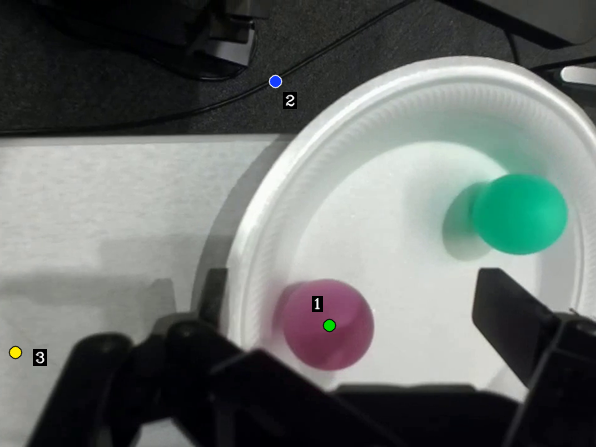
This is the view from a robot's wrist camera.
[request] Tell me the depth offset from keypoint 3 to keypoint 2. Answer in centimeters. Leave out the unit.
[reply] 82.4
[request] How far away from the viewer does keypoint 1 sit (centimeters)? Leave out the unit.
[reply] 19.1
